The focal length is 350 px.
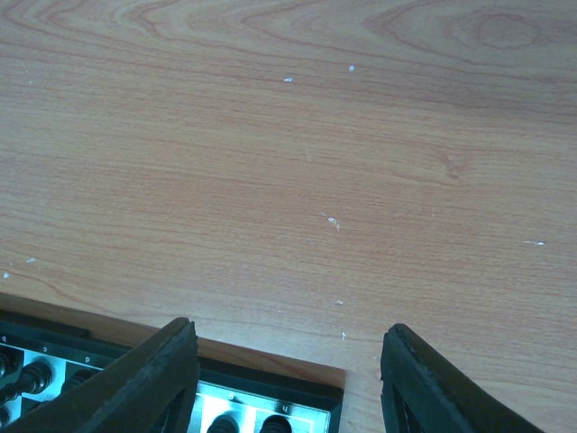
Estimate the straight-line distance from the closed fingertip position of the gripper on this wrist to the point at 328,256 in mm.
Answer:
109

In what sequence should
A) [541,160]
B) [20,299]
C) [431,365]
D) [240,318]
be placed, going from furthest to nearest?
1. [20,299]
2. [240,318]
3. [541,160]
4. [431,365]

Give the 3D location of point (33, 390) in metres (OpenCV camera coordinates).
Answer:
(-0.158, 0.108, 0.216)

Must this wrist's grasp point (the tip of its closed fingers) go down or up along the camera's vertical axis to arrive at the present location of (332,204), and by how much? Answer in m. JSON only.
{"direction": "up", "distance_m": 0.040}

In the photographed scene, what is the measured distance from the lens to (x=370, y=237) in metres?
0.196

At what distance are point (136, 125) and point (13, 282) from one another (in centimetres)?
14.5

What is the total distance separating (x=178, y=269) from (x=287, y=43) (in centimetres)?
14.8

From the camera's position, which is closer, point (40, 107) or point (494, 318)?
point (494, 318)

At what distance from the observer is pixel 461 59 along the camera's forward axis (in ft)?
0.596

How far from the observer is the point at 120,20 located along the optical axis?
8.55 inches

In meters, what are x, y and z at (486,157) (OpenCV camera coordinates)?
(0.103, -0.030, 0.183)

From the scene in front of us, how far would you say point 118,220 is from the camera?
0.742 ft

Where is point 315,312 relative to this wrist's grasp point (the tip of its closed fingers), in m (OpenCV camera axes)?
(0.014, 0.022, 0.110)

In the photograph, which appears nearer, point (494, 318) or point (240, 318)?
point (494, 318)

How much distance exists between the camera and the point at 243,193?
20.9 cm

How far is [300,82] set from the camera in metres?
0.198

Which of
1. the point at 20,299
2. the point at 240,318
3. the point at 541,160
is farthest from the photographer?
the point at 20,299

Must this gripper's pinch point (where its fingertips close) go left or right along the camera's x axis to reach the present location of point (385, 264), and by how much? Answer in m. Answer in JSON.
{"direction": "right", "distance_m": 0.052}

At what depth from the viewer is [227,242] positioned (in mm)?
213

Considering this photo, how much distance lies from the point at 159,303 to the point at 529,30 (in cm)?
25.7

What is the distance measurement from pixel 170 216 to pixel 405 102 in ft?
0.498

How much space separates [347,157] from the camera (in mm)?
196

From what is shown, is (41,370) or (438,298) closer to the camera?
(438,298)

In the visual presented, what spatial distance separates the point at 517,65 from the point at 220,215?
0.584 feet

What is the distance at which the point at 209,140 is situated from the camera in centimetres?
21.1

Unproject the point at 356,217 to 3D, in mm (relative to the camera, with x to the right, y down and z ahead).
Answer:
(38, 1, 197)

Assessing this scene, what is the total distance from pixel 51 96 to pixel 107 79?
4.3 cm
